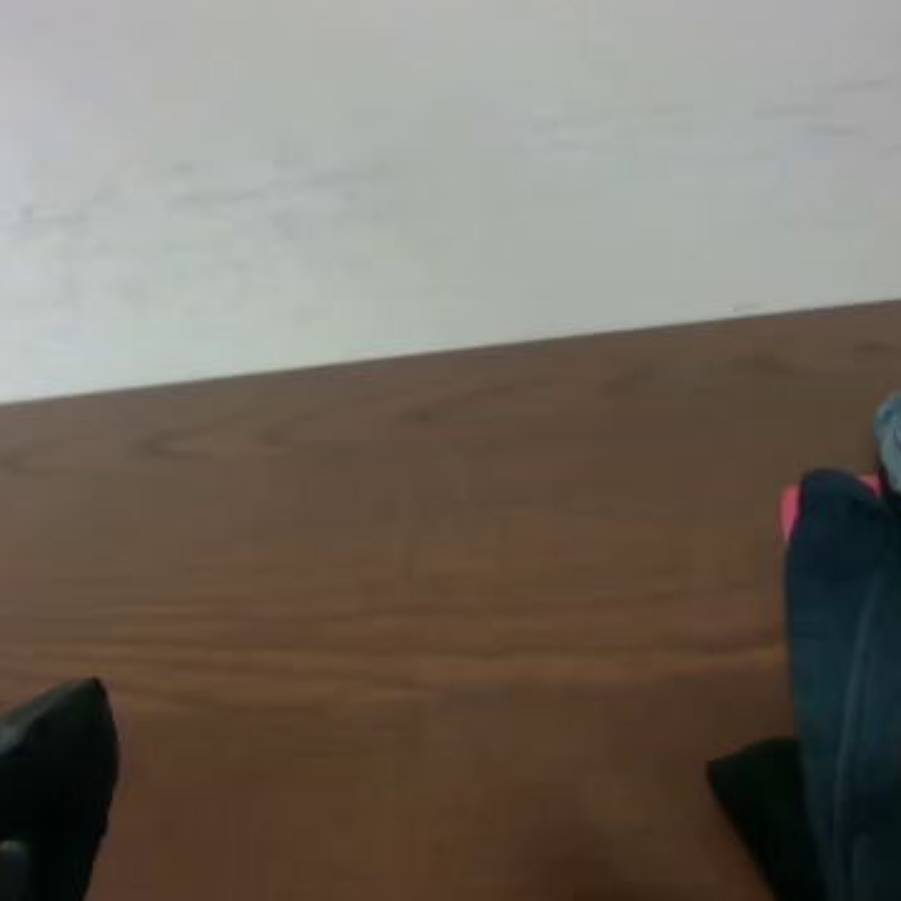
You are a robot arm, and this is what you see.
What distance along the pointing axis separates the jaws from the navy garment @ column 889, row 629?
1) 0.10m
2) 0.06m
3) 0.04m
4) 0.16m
4
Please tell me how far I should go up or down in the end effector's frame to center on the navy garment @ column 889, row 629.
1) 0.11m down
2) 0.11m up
1
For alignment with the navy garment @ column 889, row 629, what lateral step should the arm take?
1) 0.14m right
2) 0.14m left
1
